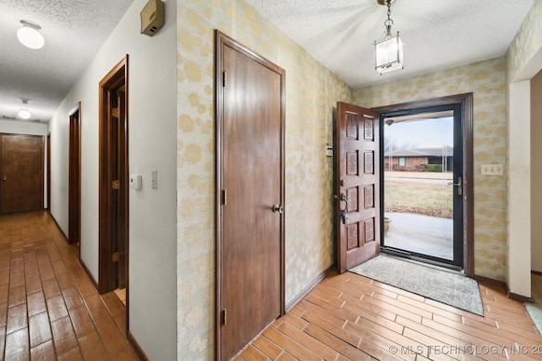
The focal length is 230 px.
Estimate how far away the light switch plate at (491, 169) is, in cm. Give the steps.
Opposite edges: (480, 169), (503, 169)
Real size ≈ 24.5 cm
Size in the image = 503 − 480 = 23 px
Distance = focal length × real size ÷ size in the image = 230 × 24.5 ÷ 23 = 245.0 cm
